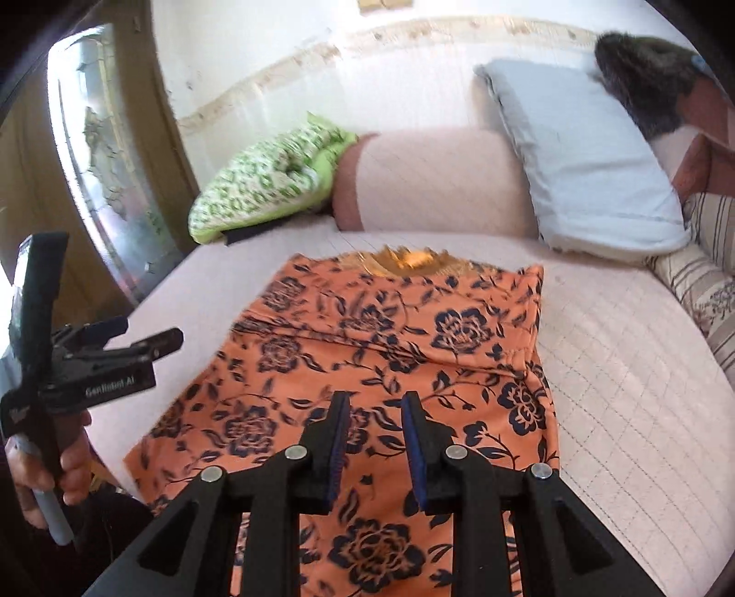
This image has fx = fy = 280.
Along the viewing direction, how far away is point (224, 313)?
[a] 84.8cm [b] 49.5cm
b
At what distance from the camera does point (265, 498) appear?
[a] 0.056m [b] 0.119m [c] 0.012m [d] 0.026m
a
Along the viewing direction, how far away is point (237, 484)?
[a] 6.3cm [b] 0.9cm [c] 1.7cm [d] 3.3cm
a
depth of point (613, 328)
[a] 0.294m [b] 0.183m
a
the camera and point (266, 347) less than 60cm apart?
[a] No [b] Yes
b
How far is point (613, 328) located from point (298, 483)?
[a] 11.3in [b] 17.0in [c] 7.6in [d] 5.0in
b
